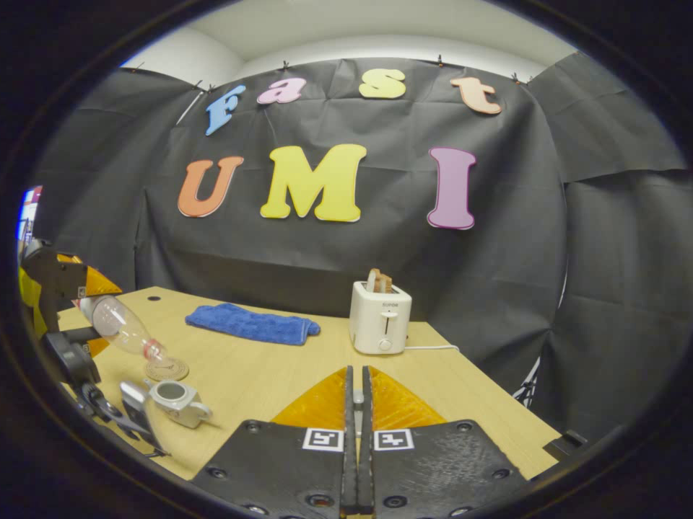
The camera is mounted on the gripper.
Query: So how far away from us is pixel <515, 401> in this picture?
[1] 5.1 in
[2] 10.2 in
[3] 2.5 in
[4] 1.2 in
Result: 2
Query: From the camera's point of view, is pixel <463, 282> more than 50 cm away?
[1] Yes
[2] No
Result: 1
